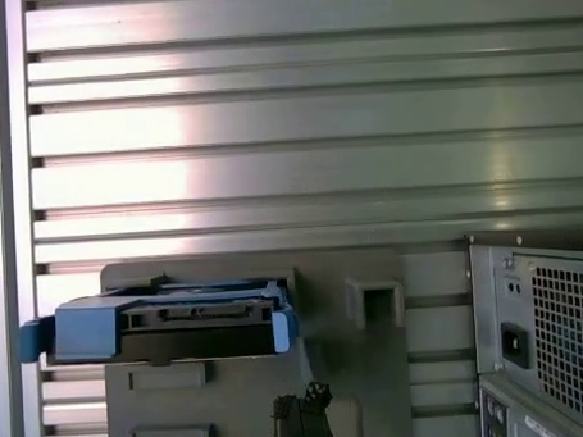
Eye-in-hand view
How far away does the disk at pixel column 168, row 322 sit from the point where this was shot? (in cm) That's 21.5 centimeters.
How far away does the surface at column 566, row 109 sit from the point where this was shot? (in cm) That's 38.0 centimeters.
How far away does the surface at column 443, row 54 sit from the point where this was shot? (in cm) That's 37.8 centimeters.
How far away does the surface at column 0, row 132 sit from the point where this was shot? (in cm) That's 37.0 centimeters.
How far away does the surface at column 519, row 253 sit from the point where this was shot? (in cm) That's 32.2 centimeters.
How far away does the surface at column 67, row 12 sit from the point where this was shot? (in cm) That's 37.3 centimeters.
